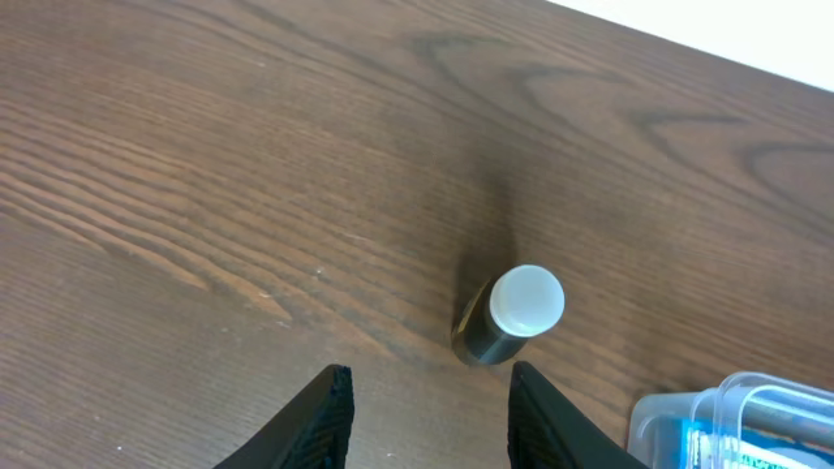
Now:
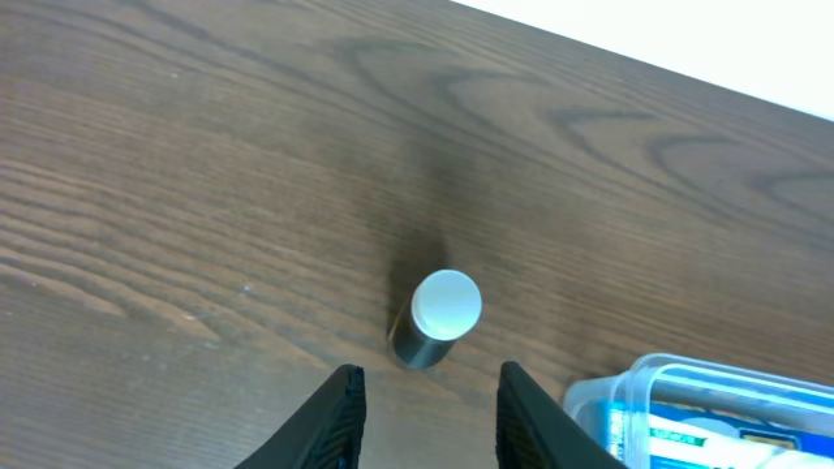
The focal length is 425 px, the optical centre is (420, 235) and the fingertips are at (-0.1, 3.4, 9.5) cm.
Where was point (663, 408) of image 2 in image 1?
[747, 433]
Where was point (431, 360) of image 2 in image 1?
[501, 356]
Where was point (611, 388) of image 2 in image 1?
[692, 405]
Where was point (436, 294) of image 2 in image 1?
[517, 288]
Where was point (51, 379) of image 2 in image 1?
[142, 341]
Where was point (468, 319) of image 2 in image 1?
[549, 317]
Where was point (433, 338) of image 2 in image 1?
[509, 333]
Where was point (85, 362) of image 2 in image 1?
[171, 329]
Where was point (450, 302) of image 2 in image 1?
[531, 298]
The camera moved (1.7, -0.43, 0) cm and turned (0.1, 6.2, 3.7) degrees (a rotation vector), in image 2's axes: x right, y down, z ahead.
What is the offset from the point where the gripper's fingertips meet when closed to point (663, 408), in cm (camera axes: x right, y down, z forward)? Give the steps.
Match in image 1: (747, 433)
Lens distortion: small
With the camera's turn undone = (747, 433) rotated by (-0.1, -6.2, -3.7) degrees = (690, 401)
Parallax in x = 690 - 663 = 27 px
Pixels from centre = 690 - 420 = 270 px
Depth = (focal length * move right - pixels from centre * move ahead) / parallax = (425 * 1.7 - 270 * 0) / 27 = (722.5 - 0) / 27 = 722.5 / 27 = 26.8 cm
Right of the camera ~ 15.6 cm
Down from the camera ~ 11.0 cm
Offset = (right, down, depth) - fingertips = (15.6, 11.0, 26.8) - (-0.1, 3.4, 9.5) = (15.7, 7.6, 17.3) cm
If I closed now, would that point be between the fingertips? no
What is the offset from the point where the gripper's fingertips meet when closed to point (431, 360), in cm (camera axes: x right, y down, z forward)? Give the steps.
Match in image 1: (501, 356)
Lens distortion: small
With the camera's turn undone = (501, 356) rotated by (-0.1, -6.2, -3.7) degrees = (462, 351)
Parallax in x = 462 - 431 = 31 px
Pixels from centre = 462 - 420 = 42 px
Depth = (focal length * move right - pixels from centre * move ahead) / parallax = (425 * 1.7 - 42 * 0) / 31 = (722.5 - 0) / 31 = 722.5 / 31 = 23.3 cm
Right of the camera = (x - centre x) * depth / focal length = (431 - 420) * 23.3 / 425 = 0.6 cm
Down from the camera = (y - centre y) * depth / focal length = (360 - 235) * 23.3 / 425 = 6.9 cm
Offset = (right, down, depth) - fingertips = (0.6, 6.9, 23.3) - (-0.1, 3.4, 9.5) = (0.7, 3.5, 13.8) cm
If I closed now, would that point be between the fingertips? no
